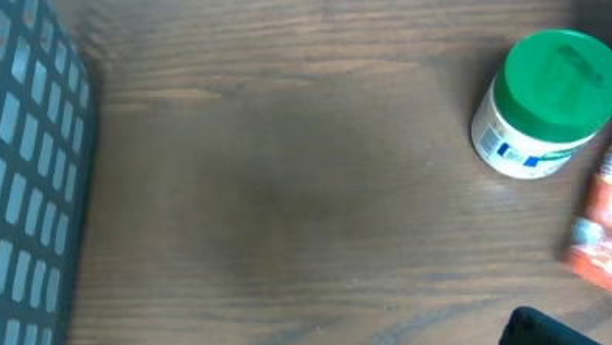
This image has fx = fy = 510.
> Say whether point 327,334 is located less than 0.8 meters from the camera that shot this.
Yes
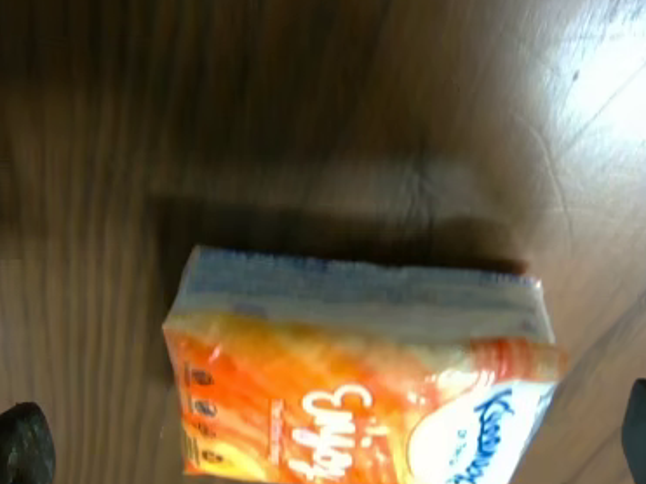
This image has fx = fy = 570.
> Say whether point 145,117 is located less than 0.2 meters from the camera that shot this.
Yes
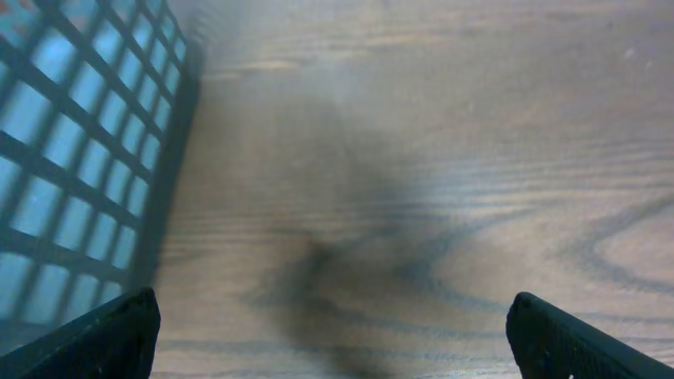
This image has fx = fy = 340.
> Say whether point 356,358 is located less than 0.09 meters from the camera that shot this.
No
